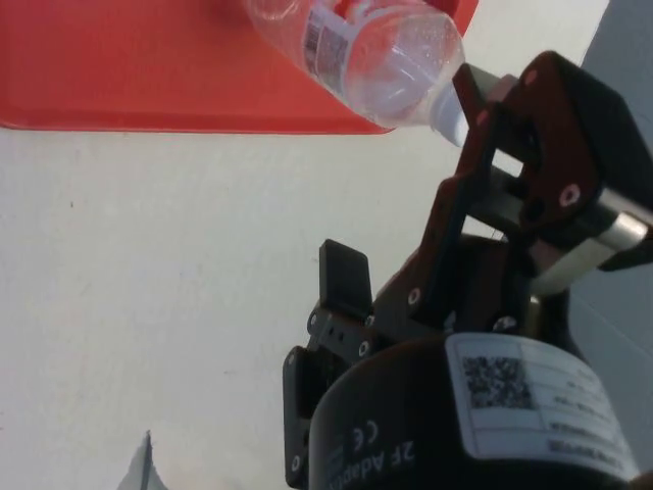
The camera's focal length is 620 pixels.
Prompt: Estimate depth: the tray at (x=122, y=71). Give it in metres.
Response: 0.429 m

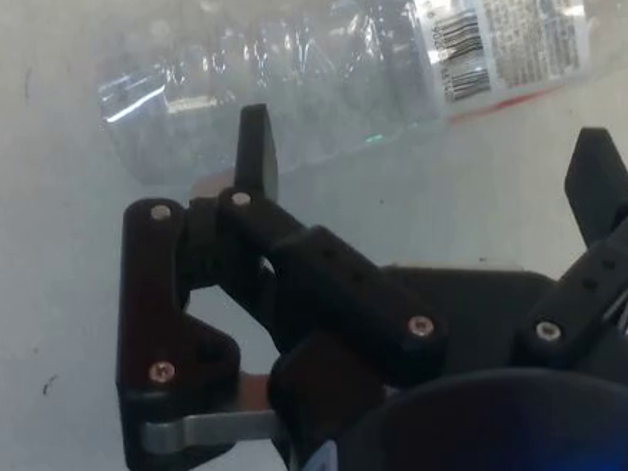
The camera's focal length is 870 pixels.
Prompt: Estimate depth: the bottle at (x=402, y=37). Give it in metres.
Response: 0.265 m

